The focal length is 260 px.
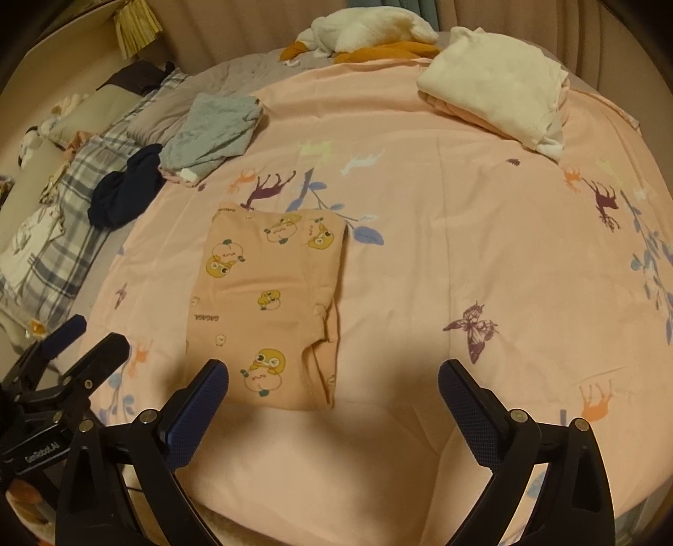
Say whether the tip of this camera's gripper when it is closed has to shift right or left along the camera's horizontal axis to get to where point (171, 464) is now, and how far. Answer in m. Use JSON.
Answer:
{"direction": "left", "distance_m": 0.053}

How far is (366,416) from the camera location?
0.684ft

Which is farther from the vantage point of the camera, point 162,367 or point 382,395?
point 162,367

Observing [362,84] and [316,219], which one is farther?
[362,84]

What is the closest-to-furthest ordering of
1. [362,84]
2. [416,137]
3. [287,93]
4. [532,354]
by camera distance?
[532,354]
[416,137]
[362,84]
[287,93]

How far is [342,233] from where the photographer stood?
0.930ft

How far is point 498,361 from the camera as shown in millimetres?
202

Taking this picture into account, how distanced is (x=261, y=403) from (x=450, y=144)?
456 millimetres

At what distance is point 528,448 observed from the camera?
0.156ft

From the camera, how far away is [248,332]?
24.5cm

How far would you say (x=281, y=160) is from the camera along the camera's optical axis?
43.4cm

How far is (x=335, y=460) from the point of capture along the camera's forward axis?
194 millimetres

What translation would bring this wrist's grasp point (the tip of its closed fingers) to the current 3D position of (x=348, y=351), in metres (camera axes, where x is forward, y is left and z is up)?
(0.112, -0.009, -0.024)

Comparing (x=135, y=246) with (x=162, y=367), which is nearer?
(x=162, y=367)

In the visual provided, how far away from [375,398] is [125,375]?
38.2 centimetres

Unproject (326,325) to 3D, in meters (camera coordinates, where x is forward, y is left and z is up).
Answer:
(0.247, 0.011, -0.037)

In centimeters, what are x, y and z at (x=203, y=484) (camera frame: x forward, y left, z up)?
(19.8, 15.0, -22.0)

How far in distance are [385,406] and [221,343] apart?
174 millimetres

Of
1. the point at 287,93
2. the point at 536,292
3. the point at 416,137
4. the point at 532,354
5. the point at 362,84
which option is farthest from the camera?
the point at 287,93

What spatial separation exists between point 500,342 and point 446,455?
0.117 metres

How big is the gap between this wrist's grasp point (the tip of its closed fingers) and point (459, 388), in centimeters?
6.2

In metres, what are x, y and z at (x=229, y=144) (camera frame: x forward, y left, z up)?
(0.487, 0.248, 0.328)

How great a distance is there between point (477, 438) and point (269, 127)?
2.215 feet

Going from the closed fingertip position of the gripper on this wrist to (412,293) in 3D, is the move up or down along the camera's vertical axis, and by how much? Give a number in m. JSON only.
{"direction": "up", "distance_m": 0.030}

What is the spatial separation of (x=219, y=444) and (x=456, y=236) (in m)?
0.352

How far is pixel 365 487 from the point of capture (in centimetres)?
17.6

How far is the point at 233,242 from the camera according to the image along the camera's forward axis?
0.292 metres
